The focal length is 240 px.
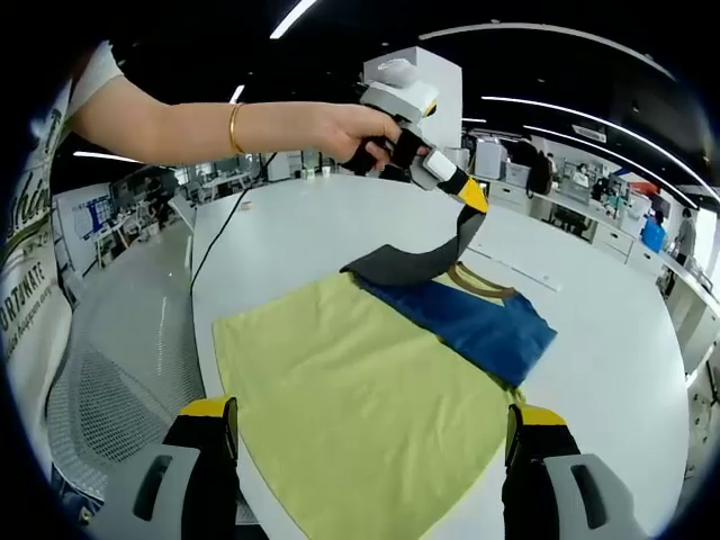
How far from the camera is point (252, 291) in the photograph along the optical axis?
0.38 m

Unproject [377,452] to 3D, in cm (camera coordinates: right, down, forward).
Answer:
(0.7, 13.9, 17.3)

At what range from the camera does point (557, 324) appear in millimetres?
295

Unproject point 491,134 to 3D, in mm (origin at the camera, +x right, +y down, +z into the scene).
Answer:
(3398, -4413, 4912)

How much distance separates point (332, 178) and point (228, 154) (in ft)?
5.14

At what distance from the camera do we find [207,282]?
415 millimetres

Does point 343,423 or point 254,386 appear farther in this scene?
point 254,386

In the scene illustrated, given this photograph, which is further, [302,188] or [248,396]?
[302,188]

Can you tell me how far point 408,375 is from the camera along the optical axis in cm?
24.4

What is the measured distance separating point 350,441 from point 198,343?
0.26 meters

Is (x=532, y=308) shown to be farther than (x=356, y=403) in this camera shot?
Yes

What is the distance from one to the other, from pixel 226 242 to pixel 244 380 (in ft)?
1.71

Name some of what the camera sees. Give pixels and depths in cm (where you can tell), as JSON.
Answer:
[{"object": "white table", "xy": [281, 242], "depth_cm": 56.5}, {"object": "gold bangle", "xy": [232, 127]}, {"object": "garment", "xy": [371, 383], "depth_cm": 23.7}, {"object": "dark grey sleeve", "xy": [422, 259], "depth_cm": 46.5}]

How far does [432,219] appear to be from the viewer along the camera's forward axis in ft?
2.28

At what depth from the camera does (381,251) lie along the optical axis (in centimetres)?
49.4

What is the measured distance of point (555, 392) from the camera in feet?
0.65

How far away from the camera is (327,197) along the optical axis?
1.00m

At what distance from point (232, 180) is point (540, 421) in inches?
219.35
